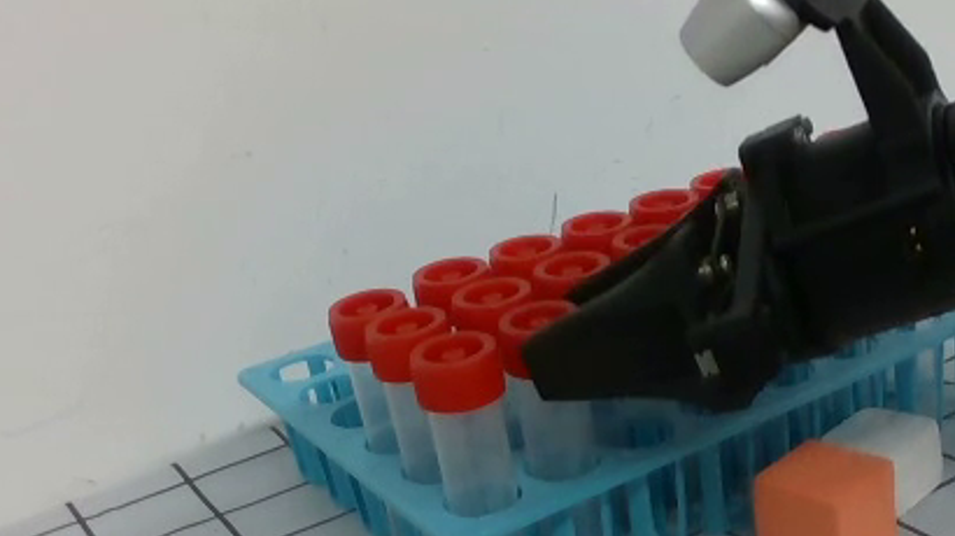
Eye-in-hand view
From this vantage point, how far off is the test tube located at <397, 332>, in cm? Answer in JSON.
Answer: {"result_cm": 48.7}
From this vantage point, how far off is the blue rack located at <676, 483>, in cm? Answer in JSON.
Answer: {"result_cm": 51.6}
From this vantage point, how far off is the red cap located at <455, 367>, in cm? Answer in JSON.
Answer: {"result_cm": 44.5}
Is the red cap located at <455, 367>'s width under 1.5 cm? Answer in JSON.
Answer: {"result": false}
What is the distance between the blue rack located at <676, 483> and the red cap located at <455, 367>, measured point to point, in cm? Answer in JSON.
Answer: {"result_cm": 10.9}
